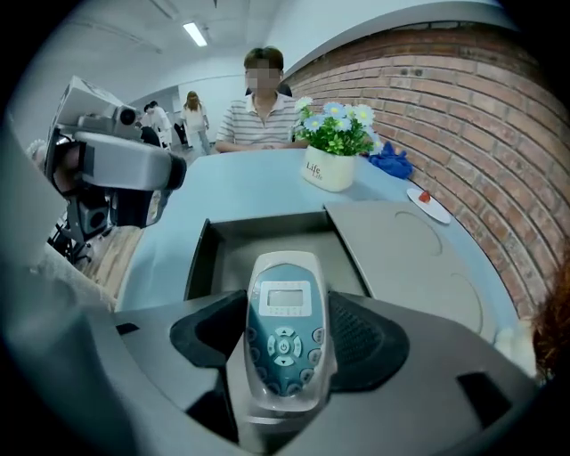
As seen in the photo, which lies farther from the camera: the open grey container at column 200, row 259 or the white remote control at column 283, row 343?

The farther one is the open grey container.

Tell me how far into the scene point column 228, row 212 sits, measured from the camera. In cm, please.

Point column 228, row 212 sits about 22 centimeters away.

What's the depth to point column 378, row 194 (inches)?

Estimated at 11 inches.

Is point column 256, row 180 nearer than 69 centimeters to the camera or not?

yes

